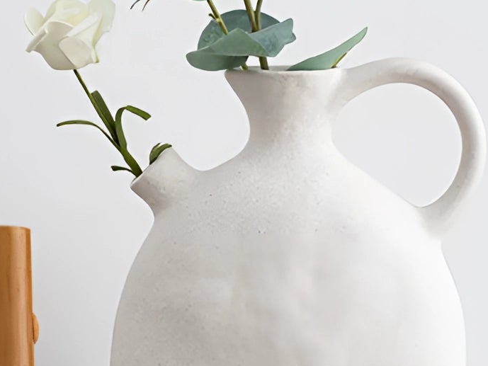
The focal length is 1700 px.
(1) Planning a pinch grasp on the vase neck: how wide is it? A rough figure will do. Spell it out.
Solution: forty-eight millimetres
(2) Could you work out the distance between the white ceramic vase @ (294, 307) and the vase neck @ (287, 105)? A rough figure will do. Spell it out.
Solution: one hundred two millimetres
